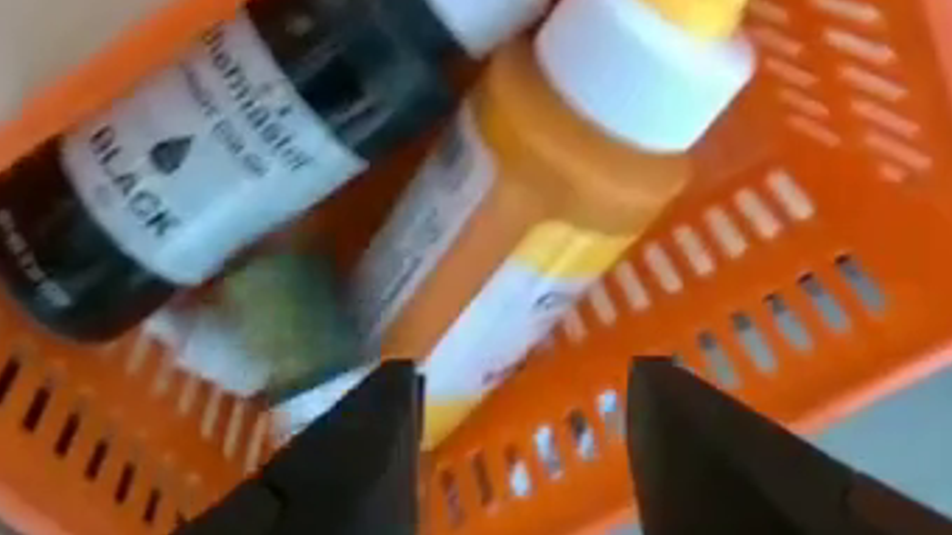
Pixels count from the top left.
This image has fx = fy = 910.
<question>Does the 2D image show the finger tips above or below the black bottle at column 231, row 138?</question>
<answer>In the 2D image, the finger tips are below the black bottle at column 231, row 138.</answer>
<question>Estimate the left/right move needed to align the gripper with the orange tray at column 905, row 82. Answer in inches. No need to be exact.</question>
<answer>2 inches right, roughly.</answer>
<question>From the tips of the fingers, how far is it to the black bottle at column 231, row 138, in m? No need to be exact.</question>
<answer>roughly 0.06 metres</answer>
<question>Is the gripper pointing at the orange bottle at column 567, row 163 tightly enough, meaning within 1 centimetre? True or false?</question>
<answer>false</answer>
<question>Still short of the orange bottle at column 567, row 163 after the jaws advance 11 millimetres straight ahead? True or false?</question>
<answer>true</answer>
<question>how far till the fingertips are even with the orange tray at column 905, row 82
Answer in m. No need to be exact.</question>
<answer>Estimated 0.03 metres.</answer>
